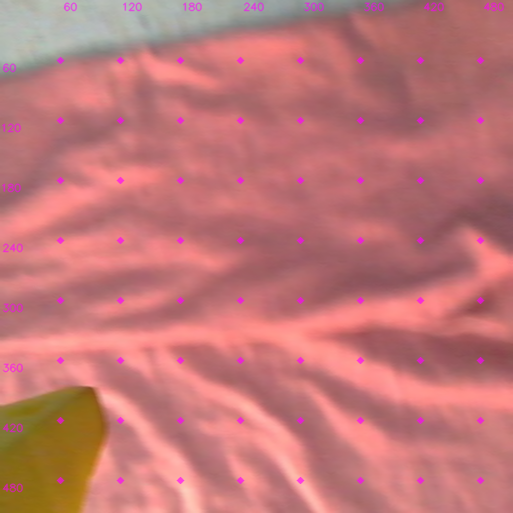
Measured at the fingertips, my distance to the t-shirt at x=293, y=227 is 123 millimetres.
